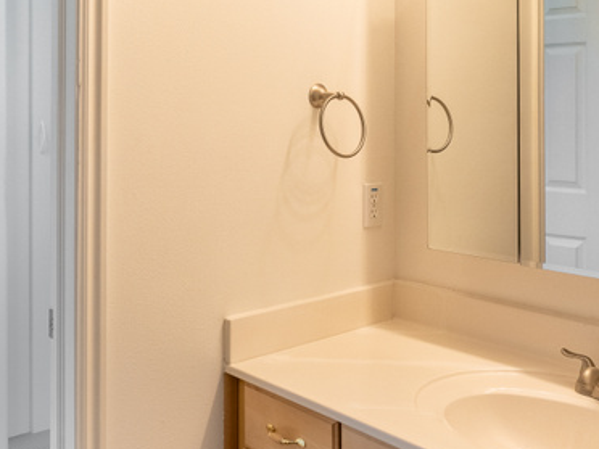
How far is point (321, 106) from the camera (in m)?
1.728
